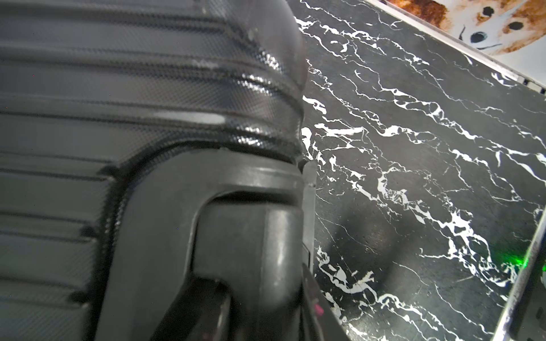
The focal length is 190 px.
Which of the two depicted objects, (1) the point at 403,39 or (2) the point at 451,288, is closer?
(2) the point at 451,288

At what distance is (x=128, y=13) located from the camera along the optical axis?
63 mm

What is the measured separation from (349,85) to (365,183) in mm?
150

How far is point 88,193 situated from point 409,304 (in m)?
0.358

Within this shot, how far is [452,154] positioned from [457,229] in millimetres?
104

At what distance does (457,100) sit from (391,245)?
0.806 feet

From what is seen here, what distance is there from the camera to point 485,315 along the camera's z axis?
10.05 inches

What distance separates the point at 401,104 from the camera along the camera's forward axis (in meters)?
0.306

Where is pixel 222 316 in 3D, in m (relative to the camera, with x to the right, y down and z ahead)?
(-0.014, 0.044, 0.060)

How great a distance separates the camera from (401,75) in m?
0.314

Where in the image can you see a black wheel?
(248, 251)

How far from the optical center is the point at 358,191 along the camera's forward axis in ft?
0.927

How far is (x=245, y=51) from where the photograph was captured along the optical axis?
62 mm

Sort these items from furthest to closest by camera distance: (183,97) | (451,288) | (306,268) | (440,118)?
(440,118) → (451,288) → (306,268) → (183,97)

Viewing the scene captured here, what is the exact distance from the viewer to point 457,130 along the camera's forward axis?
29.8 centimetres

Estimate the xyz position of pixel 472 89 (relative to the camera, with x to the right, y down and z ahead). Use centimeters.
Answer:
(33.2, -11.7, 31.0)

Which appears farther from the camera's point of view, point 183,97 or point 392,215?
point 392,215

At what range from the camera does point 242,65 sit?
0.202 ft
